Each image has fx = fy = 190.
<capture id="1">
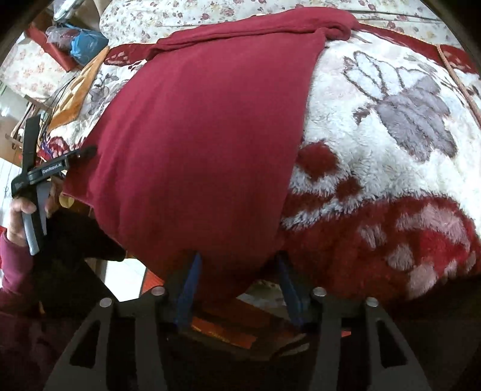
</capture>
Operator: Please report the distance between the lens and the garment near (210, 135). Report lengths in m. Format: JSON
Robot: {"result_m": 0.138}
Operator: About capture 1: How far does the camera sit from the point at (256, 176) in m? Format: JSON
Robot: {"result_m": 0.119}
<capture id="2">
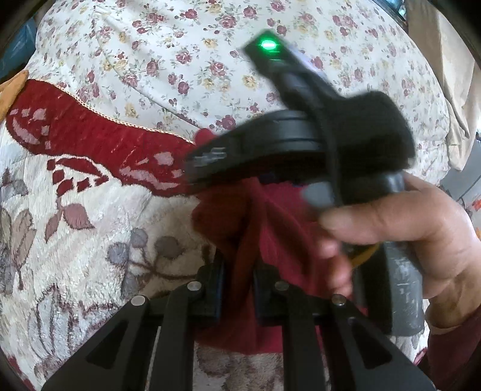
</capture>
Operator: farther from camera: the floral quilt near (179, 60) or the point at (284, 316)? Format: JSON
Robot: {"result": "floral quilt near (179, 60)"}
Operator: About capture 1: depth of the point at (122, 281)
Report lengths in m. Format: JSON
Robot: {"result_m": 0.769}
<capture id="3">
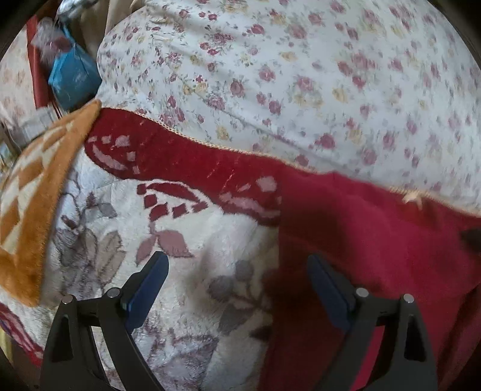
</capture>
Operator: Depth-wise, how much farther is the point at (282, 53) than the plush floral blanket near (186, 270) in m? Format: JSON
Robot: {"result_m": 0.060}
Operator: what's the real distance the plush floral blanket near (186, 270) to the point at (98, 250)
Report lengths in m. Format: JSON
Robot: {"result_m": 0.147}
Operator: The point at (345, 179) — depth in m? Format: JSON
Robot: {"result_m": 0.223}
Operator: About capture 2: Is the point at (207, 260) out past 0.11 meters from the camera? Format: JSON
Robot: {"result": true}
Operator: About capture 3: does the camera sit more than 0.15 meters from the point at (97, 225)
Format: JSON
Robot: {"result": true}
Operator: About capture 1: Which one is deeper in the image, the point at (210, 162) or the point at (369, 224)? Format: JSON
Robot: {"result": "point at (210, 162)"}
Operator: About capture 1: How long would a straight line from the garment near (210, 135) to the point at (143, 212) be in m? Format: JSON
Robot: {"result_m": 0.089}
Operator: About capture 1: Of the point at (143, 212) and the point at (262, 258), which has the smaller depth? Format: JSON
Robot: {"result": "point at (262, 258)"}
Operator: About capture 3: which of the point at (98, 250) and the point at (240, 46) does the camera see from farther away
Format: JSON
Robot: {"result": "point at (240, 46)"}
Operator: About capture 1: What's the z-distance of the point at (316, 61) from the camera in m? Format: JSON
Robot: {"result_m": 0.121}
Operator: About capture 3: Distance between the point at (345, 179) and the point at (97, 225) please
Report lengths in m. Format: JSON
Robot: {"result_m": 0.355}
